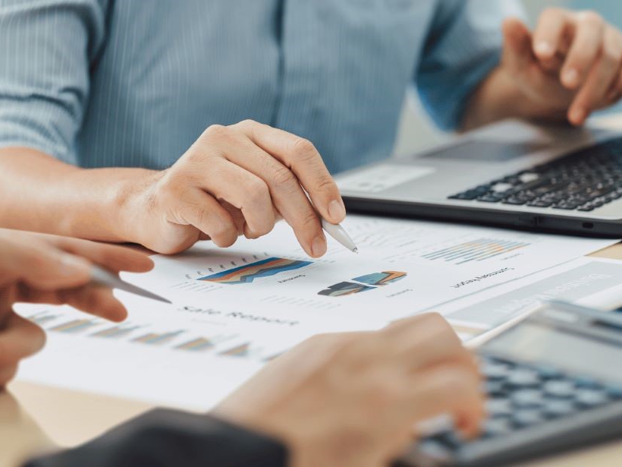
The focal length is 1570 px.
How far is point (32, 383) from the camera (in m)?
0.639
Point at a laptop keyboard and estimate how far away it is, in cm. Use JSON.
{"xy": [591, 173], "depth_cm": 95.8}
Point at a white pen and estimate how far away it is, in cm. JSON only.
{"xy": [92, 271], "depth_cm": 62.4}
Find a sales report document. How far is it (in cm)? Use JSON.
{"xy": [274, 304], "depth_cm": 73.3}
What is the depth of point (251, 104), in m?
1.179
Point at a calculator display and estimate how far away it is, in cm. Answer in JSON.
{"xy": [589, 354], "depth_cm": 57.4}
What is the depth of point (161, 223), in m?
0.836
